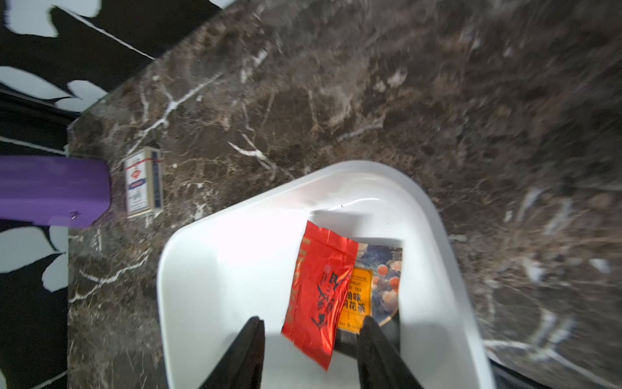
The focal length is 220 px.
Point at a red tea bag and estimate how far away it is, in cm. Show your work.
Position in the image: (327, 254)
Opposite edges: (303, 352), (333, 232)
Size in the image = √((333 - 303)² + (352 - 232)²) = 124 px
Actual size ≈ 10.2 cm
Depth = focal length · actual size / size in the image = 220 · 10.2 / 124 = 18.1 cm
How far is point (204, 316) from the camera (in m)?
0.227
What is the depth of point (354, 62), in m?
0.204
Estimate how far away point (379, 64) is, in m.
0.194
